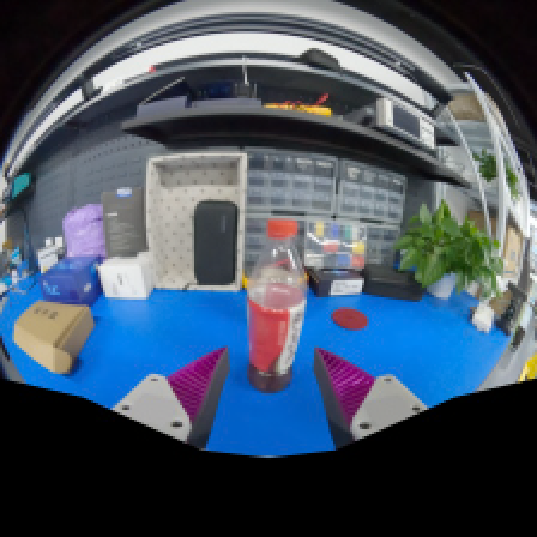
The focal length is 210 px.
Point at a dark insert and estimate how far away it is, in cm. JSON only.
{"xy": [197, 221], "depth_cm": 47.2}
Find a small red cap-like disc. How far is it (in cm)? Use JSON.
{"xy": [351, 317], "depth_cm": 45.1}
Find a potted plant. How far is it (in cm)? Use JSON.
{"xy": [447, 248], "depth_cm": 39.6}
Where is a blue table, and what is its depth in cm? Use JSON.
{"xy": [145, 360], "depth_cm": 28.1}
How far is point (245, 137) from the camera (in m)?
0.62
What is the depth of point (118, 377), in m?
0.23
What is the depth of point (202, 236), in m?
0.49
